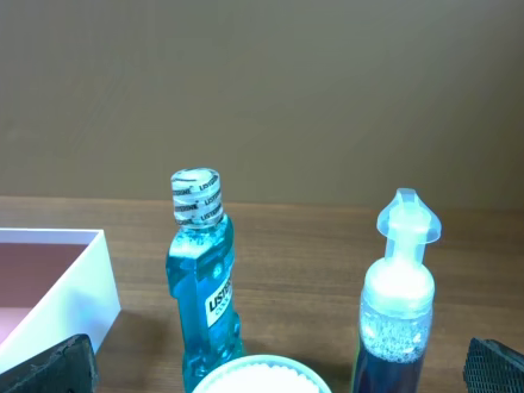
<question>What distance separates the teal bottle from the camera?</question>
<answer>24.6 centimeters</answer>
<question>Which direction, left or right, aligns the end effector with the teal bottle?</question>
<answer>left</answer>
